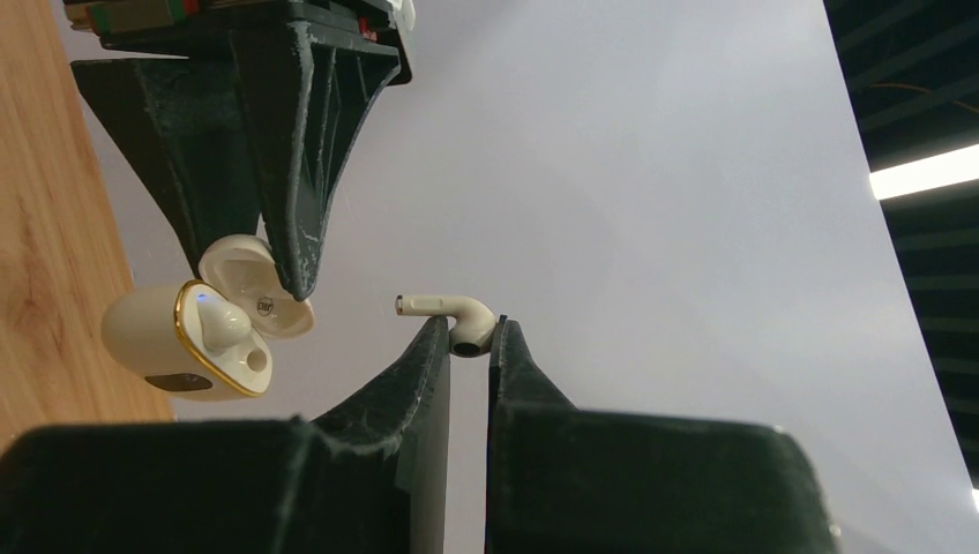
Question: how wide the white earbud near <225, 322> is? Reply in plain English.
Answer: Measured across, the white earbud near <225, 322> comes to 0.014m.

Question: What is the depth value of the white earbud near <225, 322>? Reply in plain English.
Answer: Relative to the camera, the white earbud near <225, 322> sits at a depth of 0.144m.

